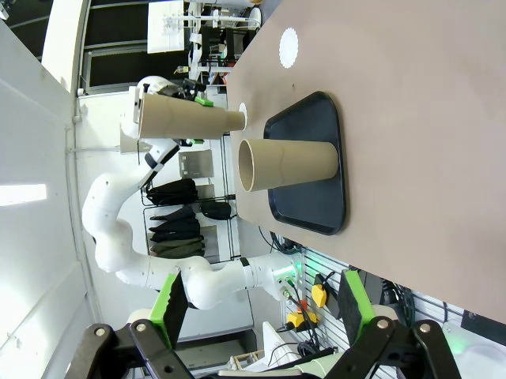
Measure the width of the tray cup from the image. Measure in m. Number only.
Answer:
0.074
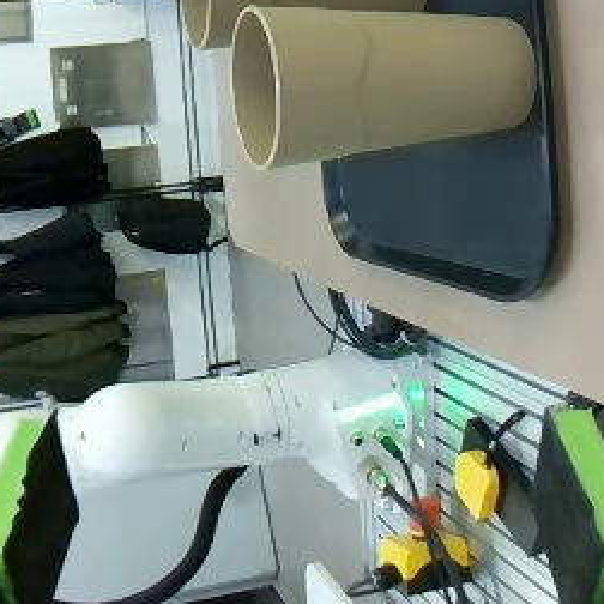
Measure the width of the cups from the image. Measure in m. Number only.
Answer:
0.073
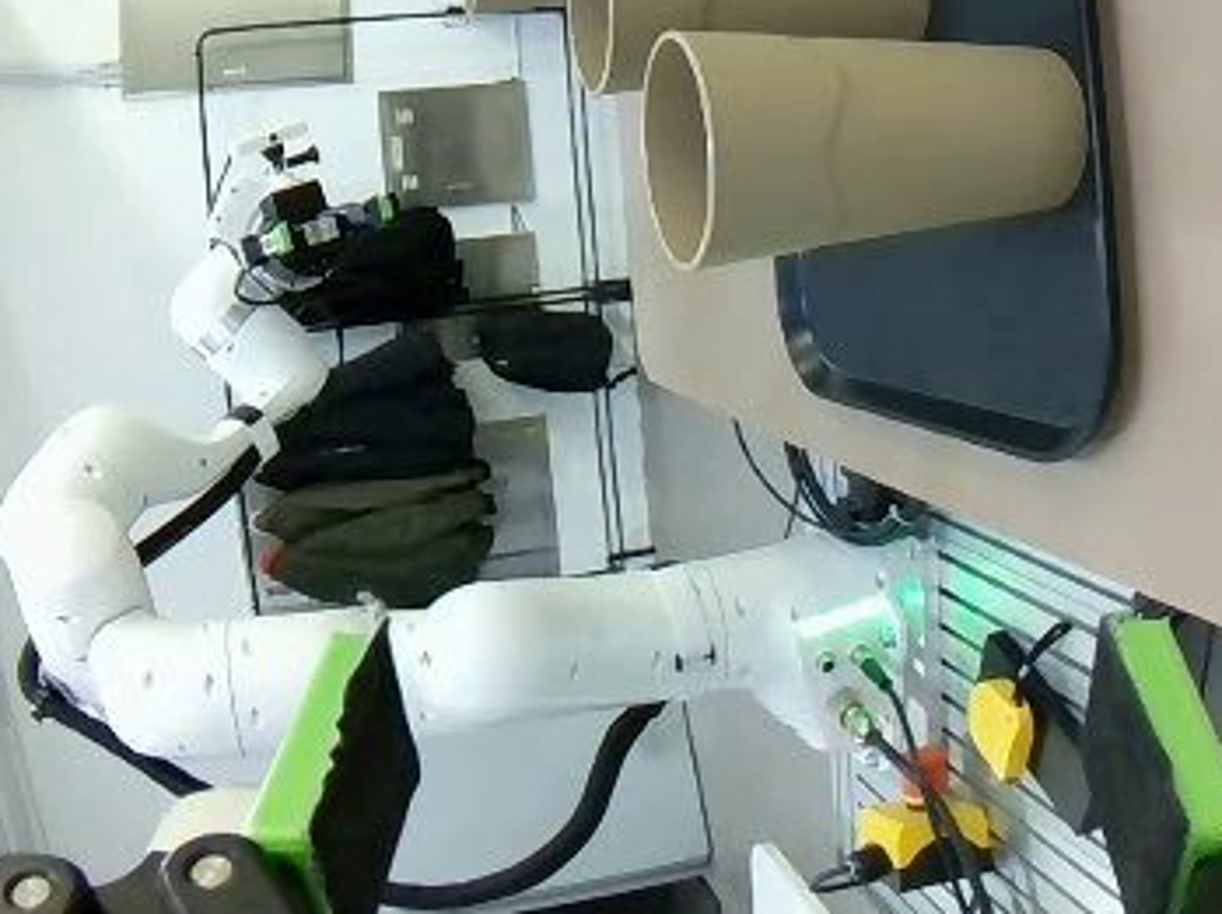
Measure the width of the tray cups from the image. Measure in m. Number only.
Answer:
0.073
